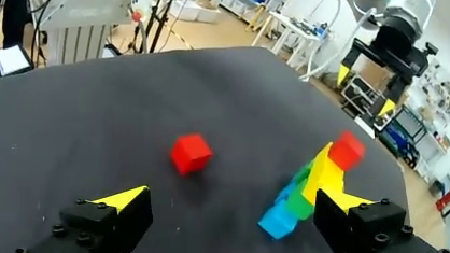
The physical width of the red cube located at <190, 153> comes out to 4.3 centimetres.
In this image, the depth of the red cube located at <190, 153> is roughly 23.4 centimetres.
